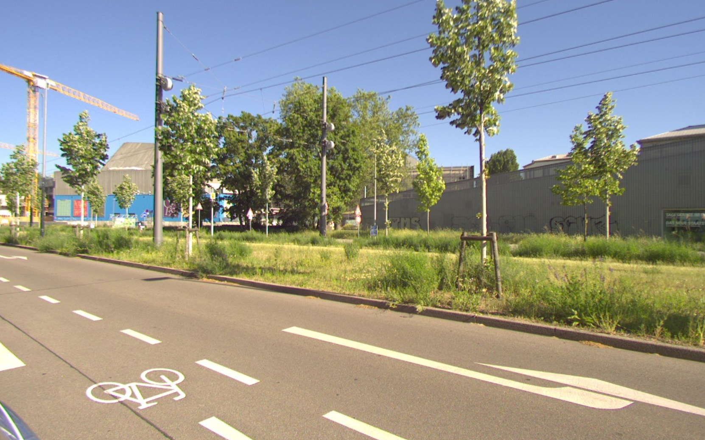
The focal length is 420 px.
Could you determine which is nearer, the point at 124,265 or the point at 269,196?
the point at 124,265

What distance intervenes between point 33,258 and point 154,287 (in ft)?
36.1

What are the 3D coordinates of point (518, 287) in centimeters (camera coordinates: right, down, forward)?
(287, 113, 736)

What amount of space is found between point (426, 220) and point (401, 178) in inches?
910

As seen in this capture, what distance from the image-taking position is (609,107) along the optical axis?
15742mm

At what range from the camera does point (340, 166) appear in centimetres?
4650

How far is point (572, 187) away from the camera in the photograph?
29361 mm

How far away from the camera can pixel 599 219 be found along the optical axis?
3327 cm

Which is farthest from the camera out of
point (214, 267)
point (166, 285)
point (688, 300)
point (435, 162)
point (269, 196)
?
point (435, 162)

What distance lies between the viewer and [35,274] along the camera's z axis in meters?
11.6

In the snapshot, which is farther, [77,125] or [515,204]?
[515,204]

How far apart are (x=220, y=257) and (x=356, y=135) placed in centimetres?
3894

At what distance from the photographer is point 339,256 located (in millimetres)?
15093

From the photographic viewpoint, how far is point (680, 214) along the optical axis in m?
29.8

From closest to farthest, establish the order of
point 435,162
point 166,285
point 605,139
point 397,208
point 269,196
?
point 166,285
point 605,139
point 269,196
point 435,162
point 397,208

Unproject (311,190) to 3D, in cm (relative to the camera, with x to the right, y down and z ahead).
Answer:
(-429, -301, 4418)

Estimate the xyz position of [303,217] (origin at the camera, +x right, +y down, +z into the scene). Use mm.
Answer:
(-5414, -330, 47284)

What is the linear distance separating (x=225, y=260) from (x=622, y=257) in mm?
12418

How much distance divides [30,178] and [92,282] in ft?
76.7

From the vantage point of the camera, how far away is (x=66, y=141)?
19.2 m

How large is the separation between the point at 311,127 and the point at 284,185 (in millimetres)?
12384

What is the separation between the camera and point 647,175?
31165mm

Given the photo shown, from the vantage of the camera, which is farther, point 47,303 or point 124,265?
point 124,265
